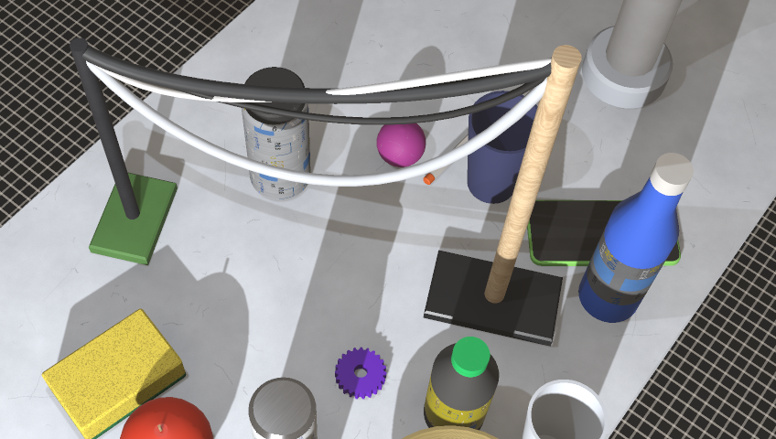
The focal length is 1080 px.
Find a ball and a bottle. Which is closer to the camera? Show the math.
Ball: at (401, 144), depth ≈ 107.3 cm
Bottle: at (635, 243), depth ≈ 91.2 cm
Depths: 91.2 < 107.3
Closer to the camera: bottle
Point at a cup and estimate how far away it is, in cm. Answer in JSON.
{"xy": [493, 164], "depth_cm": 101.9}
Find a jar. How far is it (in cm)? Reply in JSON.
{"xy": [277, 136], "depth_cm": 98.2}
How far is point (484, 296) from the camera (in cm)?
102.8
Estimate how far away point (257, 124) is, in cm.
97.5
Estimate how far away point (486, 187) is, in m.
1.066
